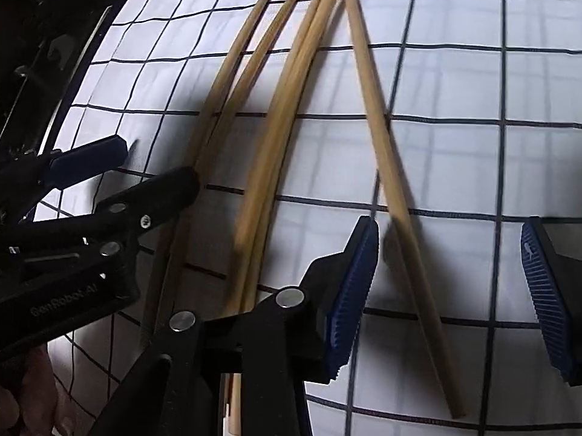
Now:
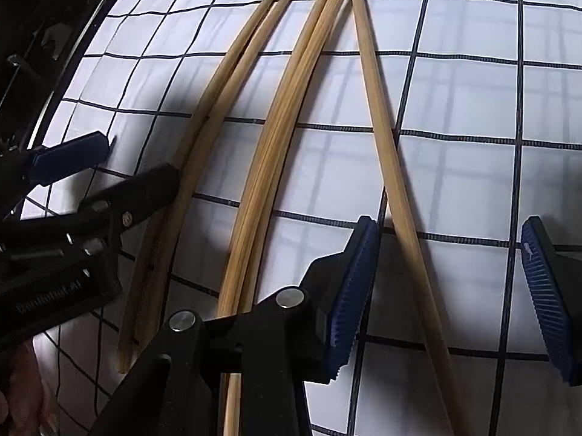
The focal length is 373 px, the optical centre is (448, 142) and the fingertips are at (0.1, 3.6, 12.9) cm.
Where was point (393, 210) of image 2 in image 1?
[387, 190]
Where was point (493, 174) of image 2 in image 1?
[480, 152]
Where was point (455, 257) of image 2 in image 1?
[445, 231]
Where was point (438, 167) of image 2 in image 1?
[428, 147]
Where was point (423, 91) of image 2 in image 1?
[413, 78]
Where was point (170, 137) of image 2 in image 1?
[178, 134]
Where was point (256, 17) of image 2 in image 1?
[252, 18]
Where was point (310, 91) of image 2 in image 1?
[308, 84]
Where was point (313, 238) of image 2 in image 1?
[313, 219]
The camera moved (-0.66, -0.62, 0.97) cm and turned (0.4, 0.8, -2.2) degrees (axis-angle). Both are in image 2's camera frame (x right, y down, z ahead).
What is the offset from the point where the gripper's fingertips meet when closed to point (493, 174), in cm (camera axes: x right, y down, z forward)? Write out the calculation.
In image 1: (480, 152)
Lens distortion: small
With the camera's turn undone = (480, 152) rotated by (-0.4, -0.8, 2.2) degrees = (474, 156)
Shift in x = 474 - 493 = -19 px
Pixels from centre = 474 - 448 = 26 px
Depth = (focal length * move right - pixels from centre * move ahead) / shift = (373 * (-0.66) - 26 * 0.97) / (-19) = (-246.18 - 25.22) / (-19) = -271.4 / (-19) = 14.3 cm
Right of the camera = (x - centre x) * depth / focal length = (493 - 448) * 14.3 / 373 = 1.7 cm
Down from the camera = (y - centre y) * depth / focal length = (174 - 142) * 14.3 / 373 = 1.2 cm
Offset = (right, down, depth) - fingertips = (1.7, 1.2, 14.3) - (0.1, 3.6, 12.9) = (1.6, -2.4, 1.4) cm
Between the fingers? no
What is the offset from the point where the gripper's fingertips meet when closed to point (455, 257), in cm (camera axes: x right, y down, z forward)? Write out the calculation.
In image 1: (445, 231)
Lens distortion: small
With the camera's turn undone = (445, 231) rotated by (-0.4, -0.8, 2.2) degrees = (436, 233)
Shift in y = 233 - 257 = -24 px
Pixels from centre = 233 - 142 = 91 px
Depth = (focal length * move down - pixels from centre * move ahead) / shift = (373 * (-0.62) - 91 * 0.97) / (-24) = (-231.26 - 88.27) / (-24) = -319.53 / (-24) = 13.3 cm
Right of the camera = (x - centre x) * depth / focal length = (455 - 448) * 13.3 / 373 = 0.2 cm
Down from the camera = (y - centre y) * depth / focal length = (257 - 142) * 13.3 / 373 = 4.1 cm
Offset = (right, down, depth) - fingertips = (0.2, 4.1, 13.3) - (0.1, 3.6, 12.9) = (0.1, 0.5, 0.4) cm
Between the fingers? yes
